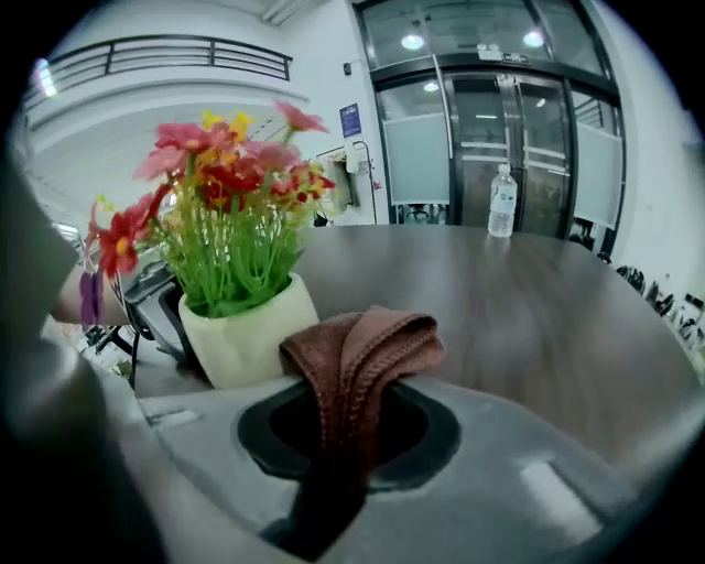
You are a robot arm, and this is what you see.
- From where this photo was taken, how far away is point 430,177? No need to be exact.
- I'd say 191 cm.
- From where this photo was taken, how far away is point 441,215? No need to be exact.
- I'd say 214 cm.
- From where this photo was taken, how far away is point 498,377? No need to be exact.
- I'd say 10 cm.
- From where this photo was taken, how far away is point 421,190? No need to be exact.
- I'd say 207 cm.
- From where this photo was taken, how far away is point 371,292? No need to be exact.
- I'd say 24 cm.
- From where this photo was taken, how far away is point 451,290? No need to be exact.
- I'd say 21 cm.
